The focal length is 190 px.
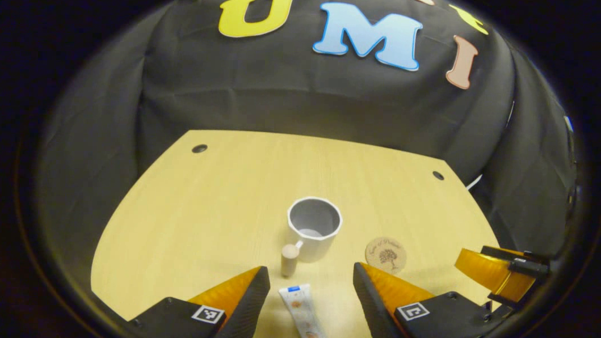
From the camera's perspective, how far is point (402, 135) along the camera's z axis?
67.1 centimetres

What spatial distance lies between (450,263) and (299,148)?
2.009 feet

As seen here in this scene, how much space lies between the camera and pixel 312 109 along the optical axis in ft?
2.14

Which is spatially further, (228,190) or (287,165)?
(287,165)

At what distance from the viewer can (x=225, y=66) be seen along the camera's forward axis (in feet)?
1.82

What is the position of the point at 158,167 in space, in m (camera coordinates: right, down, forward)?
(-0.469, -0.019, 0.458)

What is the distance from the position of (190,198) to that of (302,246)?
305 mm

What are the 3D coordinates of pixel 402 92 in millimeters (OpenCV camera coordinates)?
(377, -345, 549)

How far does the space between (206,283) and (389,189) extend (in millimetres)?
529

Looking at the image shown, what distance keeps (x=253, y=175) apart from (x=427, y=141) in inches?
29.24

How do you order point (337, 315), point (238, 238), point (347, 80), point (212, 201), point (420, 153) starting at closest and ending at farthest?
point (337, 315)
point (238, 238)
point (212, 201)
point (347, 80)
point (420, 153)

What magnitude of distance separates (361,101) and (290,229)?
0.58 metres

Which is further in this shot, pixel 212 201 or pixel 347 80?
pixel 347 80

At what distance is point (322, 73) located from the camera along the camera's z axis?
1.839ft

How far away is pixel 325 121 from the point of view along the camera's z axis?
68.0 cm

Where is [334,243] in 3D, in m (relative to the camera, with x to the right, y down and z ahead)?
(0.067, 0.166, 0.324)

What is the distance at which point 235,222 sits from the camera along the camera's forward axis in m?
0.34

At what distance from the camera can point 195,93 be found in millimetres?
626

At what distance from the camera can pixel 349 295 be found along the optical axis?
227 mm

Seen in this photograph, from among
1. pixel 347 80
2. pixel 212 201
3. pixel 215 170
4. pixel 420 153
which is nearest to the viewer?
pixel 212 201

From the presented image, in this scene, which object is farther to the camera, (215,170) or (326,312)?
(215,170)

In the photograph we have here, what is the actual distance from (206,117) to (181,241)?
2.059ft

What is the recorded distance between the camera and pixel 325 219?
0.30m
